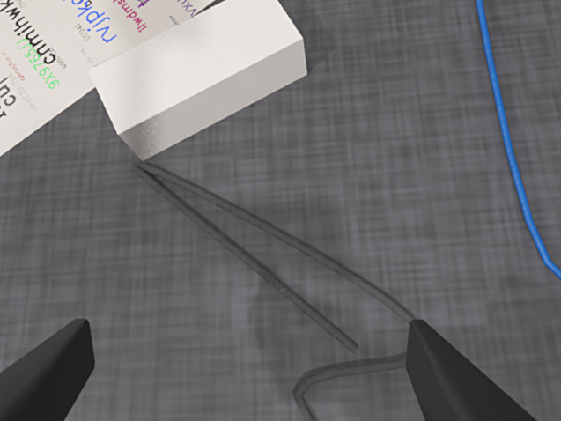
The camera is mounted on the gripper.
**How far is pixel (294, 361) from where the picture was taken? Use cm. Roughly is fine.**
about 22 cm

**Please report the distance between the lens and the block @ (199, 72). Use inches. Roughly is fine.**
about 9 in

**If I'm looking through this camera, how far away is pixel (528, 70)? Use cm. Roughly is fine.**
about 25 cm

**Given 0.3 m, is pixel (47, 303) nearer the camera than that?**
yes

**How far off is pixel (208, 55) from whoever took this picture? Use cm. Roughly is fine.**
about 24 cm

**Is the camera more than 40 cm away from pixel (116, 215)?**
no

